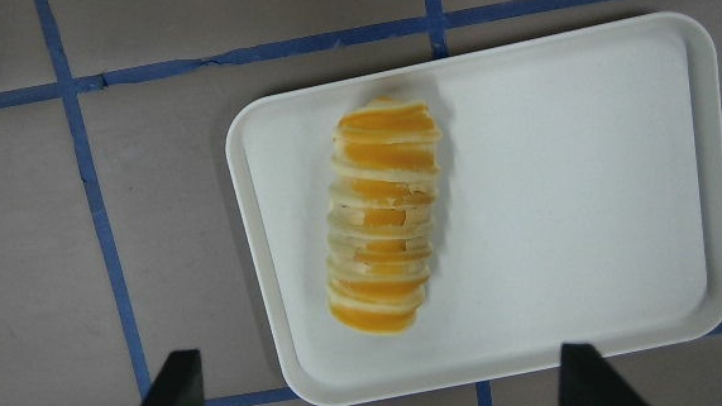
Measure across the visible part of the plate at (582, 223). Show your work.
Actual size ≈ 22.4 cm
Opposite edges: (460, 56), (528, 370)
Size in the image = √((528 - 460)² + (370 - 56)²) = 321 px
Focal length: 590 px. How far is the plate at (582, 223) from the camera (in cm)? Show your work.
Distance = focal length · actual size / size in the image = 590 · 22.4 / 321 = 41.2 cm
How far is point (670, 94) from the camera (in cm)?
37.2
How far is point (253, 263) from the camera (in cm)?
40.2
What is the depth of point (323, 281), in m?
0.40
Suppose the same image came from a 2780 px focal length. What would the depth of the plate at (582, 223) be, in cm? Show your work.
Distance = focal length · actual size / size in the image = 2780 · 22.4 / 321 = 194.0 cm
